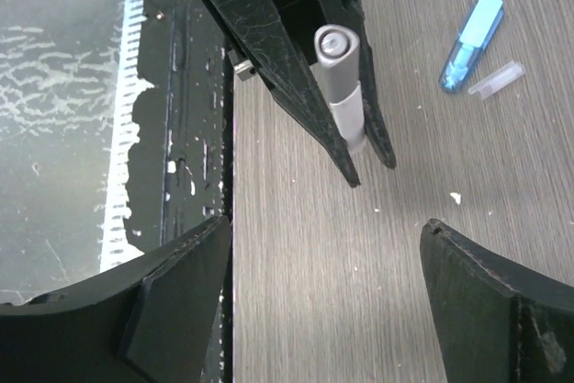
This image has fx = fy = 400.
TCP lateral offset to the blue-capped pen ... Right by 132 mm.
fingers to the blue-capped pen forward along the gripper's axis ... 230 mm.
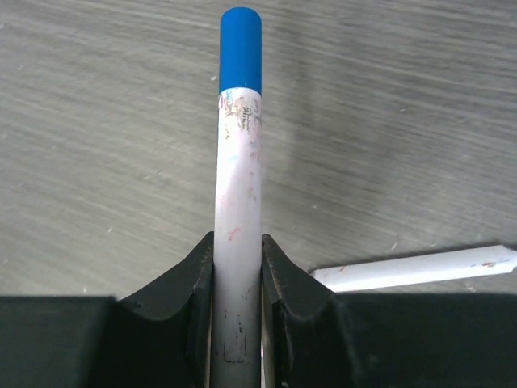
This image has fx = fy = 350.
fingers to the blue pen cap @ (241, 23) forward along the gripper's axis ... 47 mm.
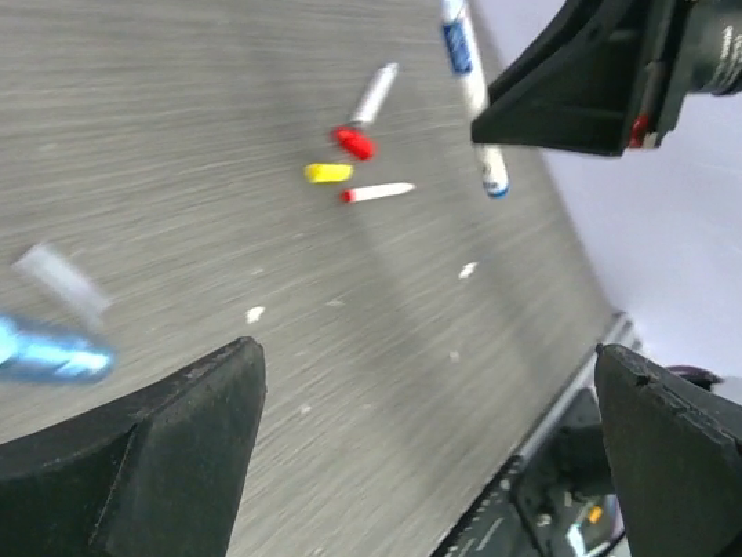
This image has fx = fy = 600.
fingers to the yellow cap @ (319, 171) forward along the gripper's axis ... 242 mm.
